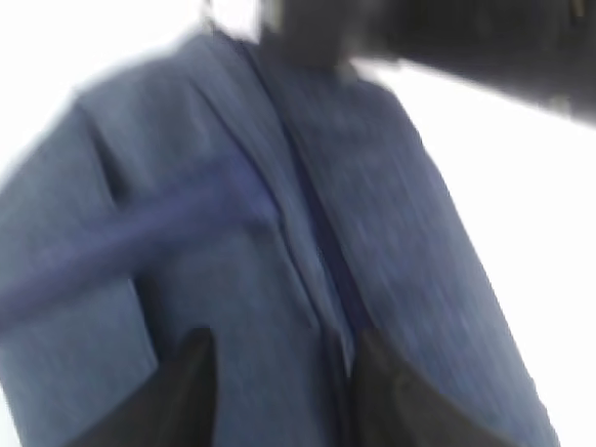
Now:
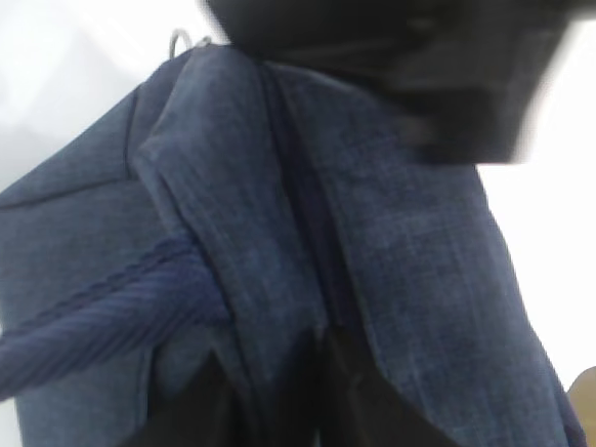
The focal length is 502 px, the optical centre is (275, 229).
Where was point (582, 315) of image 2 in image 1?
[586, 437]
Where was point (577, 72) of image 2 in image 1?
[575, 194]
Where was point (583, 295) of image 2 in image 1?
[587, 416]
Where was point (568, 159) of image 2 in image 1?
[568, 277]
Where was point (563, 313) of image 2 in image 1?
[566, 434]
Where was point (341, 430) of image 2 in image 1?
on the gripper
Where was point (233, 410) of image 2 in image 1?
on the gripper
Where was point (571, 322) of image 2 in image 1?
[575, 444]
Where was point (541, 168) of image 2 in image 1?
[540, 285]
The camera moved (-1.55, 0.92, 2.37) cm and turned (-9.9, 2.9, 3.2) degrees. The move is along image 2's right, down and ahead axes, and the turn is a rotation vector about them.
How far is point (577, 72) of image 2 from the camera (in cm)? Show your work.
In image 1: (575, 194)
Lens distortion: small
Without the rotation = (575, 194) rotated by (9.9, -2.9, -3.2) degrees = (545, 91)
Disparity in x = 545 − 577 = -32 px
Pixels from centre = 545 − 275 = 270 px
Depth = (focal length × move right − pixels from centre × move ahead) / disparity = (502 × (-1.55) − 270 × 2.37) / (-32) = (-778.1 − 639.9) / (-32) = -1418 / (-32) = 44.3 cm
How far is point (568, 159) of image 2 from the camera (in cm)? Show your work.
In image 1: (568, 277)
Lens distortion: small
Without the rotation = (568, 277) rotated by (9.9, -2.9, -3.2) degrees = (535, 175)
Disparity in x = 535 − 568 = -33 px
Pixels from centre = 535 − 275 = 260 px
Depth = (focal length × move right − pixels from centre × move ahead) / disparity = (502 × (-1.55) − 260 × 2.37) / (-33) = (-778.1 − 616.2) / (-33) = -1394.3 / (-33) = 42.3 cm
